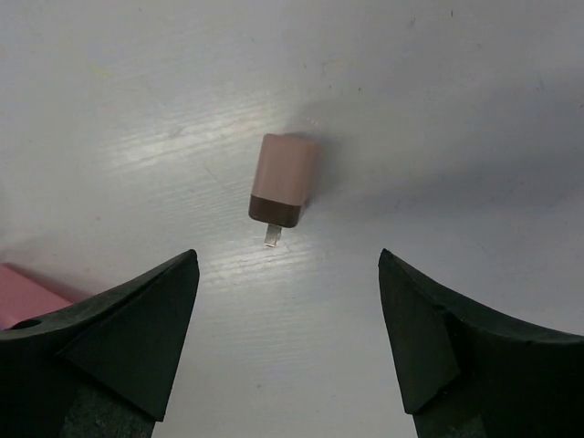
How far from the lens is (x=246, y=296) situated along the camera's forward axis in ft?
0.80

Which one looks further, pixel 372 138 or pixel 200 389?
pixel 200 389

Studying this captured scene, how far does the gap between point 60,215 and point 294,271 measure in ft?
0.56

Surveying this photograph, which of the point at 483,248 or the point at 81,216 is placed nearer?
the point at 483,248

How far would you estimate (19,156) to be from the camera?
24.3cm

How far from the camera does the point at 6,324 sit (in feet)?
0.76

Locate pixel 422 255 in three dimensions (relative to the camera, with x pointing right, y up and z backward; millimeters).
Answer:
(75, -23, -219)

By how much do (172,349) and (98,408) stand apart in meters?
0.04

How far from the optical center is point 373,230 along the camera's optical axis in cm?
21.9

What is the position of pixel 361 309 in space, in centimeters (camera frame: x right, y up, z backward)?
(4.0, -6.0, -23.3)

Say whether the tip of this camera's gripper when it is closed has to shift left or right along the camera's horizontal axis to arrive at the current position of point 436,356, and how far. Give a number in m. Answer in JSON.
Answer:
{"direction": "right", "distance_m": 0.038}

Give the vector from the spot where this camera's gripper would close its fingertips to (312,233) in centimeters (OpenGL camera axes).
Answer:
(1.3, 0.8, -7.6)

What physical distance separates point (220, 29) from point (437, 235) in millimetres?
175

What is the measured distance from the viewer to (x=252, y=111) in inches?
8.38

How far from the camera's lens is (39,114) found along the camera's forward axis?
23.4cm

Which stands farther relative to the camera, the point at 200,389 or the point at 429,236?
the point at 200,389

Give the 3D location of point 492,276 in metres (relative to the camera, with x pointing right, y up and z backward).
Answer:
(0.117, -0.036, -0.216)

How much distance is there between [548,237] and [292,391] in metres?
0.20

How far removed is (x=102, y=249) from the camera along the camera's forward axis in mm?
251

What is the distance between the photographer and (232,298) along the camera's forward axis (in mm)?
245

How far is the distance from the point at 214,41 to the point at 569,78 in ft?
0.63

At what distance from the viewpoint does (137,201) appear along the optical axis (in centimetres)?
23.8

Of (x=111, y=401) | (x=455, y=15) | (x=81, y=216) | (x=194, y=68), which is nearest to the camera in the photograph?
(x=111, y=401)

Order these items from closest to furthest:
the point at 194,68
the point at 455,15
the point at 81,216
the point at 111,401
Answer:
1. the point at 111,401
2. the point at 455,15
3. the point at 194,68
4. the point at 81,216

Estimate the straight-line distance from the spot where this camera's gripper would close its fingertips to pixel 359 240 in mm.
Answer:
85

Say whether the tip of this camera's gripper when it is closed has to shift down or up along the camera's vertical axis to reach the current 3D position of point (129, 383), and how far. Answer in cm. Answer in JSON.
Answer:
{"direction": "down", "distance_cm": 2.4}

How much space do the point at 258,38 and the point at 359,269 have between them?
150mm
